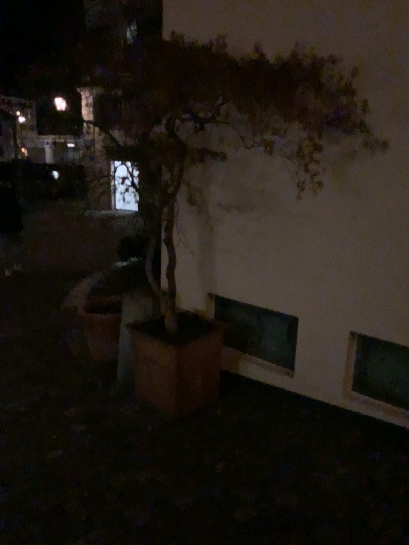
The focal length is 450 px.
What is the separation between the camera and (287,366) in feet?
9.96

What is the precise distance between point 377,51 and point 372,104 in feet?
0.87

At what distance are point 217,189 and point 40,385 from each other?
198 cm

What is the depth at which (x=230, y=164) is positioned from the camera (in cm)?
302

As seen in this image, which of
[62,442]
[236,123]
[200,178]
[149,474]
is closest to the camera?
[236,123]

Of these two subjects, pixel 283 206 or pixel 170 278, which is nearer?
pixel 283 206

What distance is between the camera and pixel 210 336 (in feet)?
9.50

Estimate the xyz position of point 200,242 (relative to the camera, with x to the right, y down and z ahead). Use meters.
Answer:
(-0.02, -0.17, 3.23)

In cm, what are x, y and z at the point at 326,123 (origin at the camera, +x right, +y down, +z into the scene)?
(68, -80, 249)

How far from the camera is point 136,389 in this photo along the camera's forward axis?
3100mm

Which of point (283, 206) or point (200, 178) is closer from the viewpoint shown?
point (283, 206)

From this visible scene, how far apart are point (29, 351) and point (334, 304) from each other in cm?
285

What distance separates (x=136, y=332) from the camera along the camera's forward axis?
289cm

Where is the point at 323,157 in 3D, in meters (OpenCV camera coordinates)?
(0.69, -0.63, 2.58)

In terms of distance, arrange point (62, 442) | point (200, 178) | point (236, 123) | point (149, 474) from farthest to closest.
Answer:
point (200, 178), point (62, 442), point (149, 474), point (236, 123)

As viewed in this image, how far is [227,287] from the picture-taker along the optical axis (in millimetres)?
3223

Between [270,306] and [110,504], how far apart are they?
1.52 metres

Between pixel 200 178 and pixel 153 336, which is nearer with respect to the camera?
pixel 153 336

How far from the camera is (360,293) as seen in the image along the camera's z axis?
2.57 metres

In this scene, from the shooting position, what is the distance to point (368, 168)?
2428 mm

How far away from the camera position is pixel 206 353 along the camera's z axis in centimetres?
289

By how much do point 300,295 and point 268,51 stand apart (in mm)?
1510

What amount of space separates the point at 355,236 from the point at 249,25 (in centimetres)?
144
